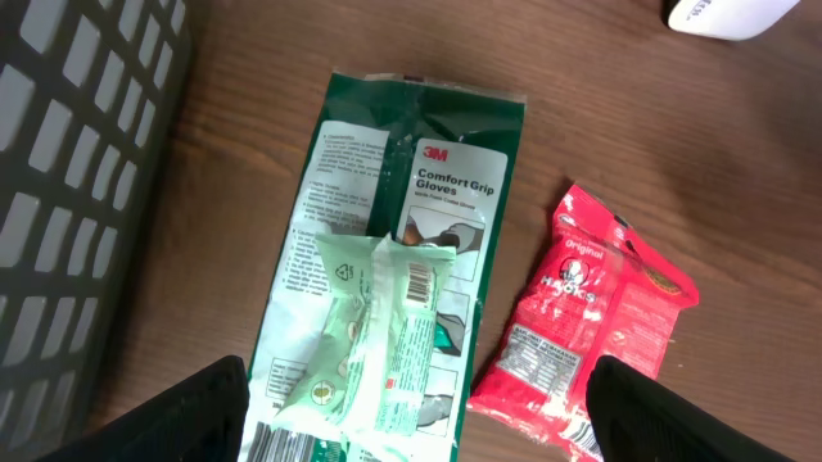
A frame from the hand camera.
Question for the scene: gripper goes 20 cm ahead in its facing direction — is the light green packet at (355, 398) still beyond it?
No

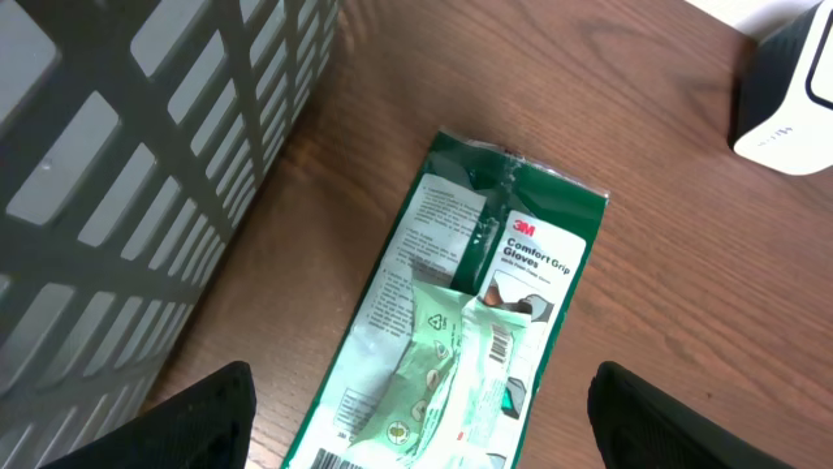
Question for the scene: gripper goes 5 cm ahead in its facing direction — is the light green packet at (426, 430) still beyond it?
Yes

